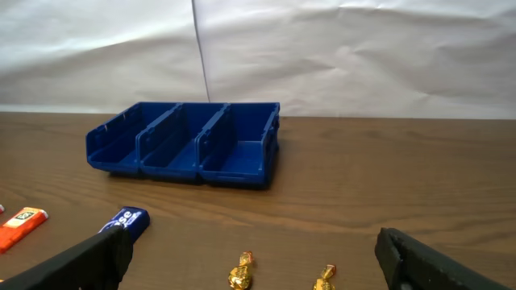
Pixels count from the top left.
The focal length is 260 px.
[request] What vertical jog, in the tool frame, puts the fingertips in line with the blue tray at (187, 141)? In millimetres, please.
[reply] down 162 millimetres
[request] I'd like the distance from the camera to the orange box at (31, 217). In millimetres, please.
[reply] 354 millimetres
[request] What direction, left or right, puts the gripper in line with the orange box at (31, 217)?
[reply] left
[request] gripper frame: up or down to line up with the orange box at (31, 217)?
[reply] down
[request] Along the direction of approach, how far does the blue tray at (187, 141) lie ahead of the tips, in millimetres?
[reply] 387 millimetres
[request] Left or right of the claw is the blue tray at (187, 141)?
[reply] left
